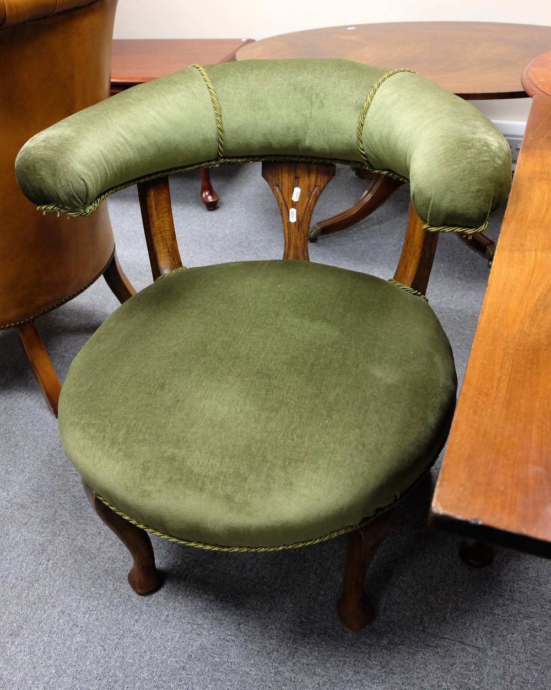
Q: In this image, is the round green seat cushion at [258, 402] narrower than 0.69 m? Reply YES or NO.
A: YES.
Q: The green upholstered chair at [248, 328] less wide than 2 m? Reply YES or NO.
A: YES.
Q: depth from camera for the green upholstered chair at [248, 328]
(Unit: m)
A: 1.25 m.
